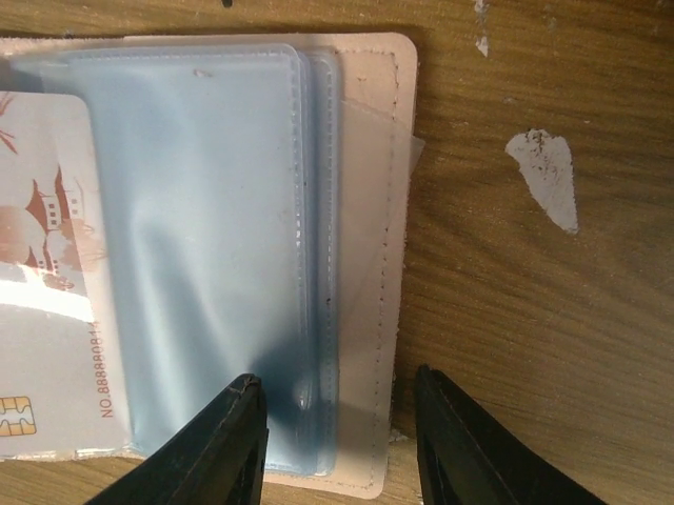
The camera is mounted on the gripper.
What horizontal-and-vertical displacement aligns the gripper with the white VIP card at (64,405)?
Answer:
2.7 inches to the left, 0.2 inches down
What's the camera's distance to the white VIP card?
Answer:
3.9 inches
